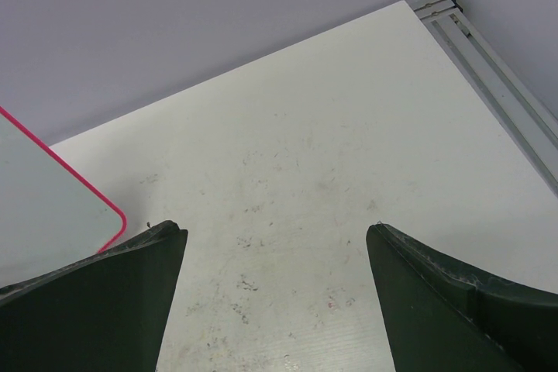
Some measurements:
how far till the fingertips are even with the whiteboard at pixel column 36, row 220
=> The fingertips would draw level with the whiteboard at pixel column 36, row 220 after a forward move of 17.1 cm.
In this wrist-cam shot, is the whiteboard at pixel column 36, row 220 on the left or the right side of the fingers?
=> To bring the tool in line with the whiteboard at pixel column 36, row 220, nudge it left.
